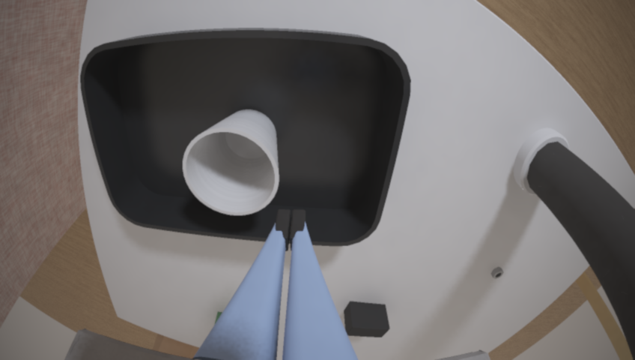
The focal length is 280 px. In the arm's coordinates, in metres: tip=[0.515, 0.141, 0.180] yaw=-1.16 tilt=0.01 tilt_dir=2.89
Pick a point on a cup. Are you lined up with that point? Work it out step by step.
Cup: at (234, 164)
Where the gripper would land: (303, 119)
Gap right in the image ≈ -0.067 m
Gap up in the image ≈ -0.039 m
Image right, in the arm's axes = (cos(yaw), sin(yaw)) = (cos(-1.16), sin(-1.16)) = (0.399, -0.917)
Image up, in the arm's axes = (-sin(yaw), cos(yaw)) = (0.917, 0.399)
Move = gap right · image right + gap up · image up = -0.067 · (0.399, -0.917) + (-0.039) · (0.917, 0.399) = (-0.062, 0.046) m
Goal = tip + move = (0.515, 0.141) + (-0.062, 0.046) = (0.453, 0.187) m
Distance to move = √((-0.062)² + 0.046²) = 0.077 m
Lined up (within 0.02 m)? 0.077 ≥ 0.02, so no
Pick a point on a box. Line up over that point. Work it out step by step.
Box: at (365, 319)
Where the gripper would land: (303, 119)
Gap right in the image ≈ 0.096 m
Gap up in the image ≈ -0.303 m
Image right, in the arm's axes = (cos(yaw), sin(yaw)) = (cos(-1.16), sin(-1.16)) = (0.399, -0.917)
Image up, in the arm's axes = (-sin(yaw), cos(yaw)) = (0.917, 0.399)
Move = gap right · image right + gap up · image up = 0.096 · (0.399, -0.917) + (-0.303) · (0.917, 0.399) = (-0.240, -0.209) m
Goal = tip + move = (0.515, 0.141) + (-0.240, -0.209) = (0.275, -0.068) m
Distance to move = √((-0.240)² + (-0.209)²) = 0.318 m
Lined up to begin with (within 0.02 m)? 0.318 ≥ 0.02, so no
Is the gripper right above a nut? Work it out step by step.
Nut: at (497, 272)
Where the gripper would land: (303, 119)
Gap right in the image ≈ 0.324 m
Gap up in the image ≈ -0.241 m
Image right, in the arm's axes = (cos(yaw), sin(yaw)) = (cos(-1.16), sin(-1.16)) = (0.399, -0.917)
Image up, in the arm's axes = (-sin(yaw), cos(yaw)) = (0.917, 0.399)
Move = gap right · image right + gap up · image up = 0.324 · (0.399, -0.917) + (-0.241) · (0.917, 0.399) = (-0.092, -0.393) m
Goal = tip + move = (0.515, 0.141) + (-0.092, -0.393) = (0.423, -0.252) m
Distance to move = √((-0.092)² + (-0.393)²) = 0.404 m
Lined up (within 0.02 m)? 0.404 ≥ 0.02, so no
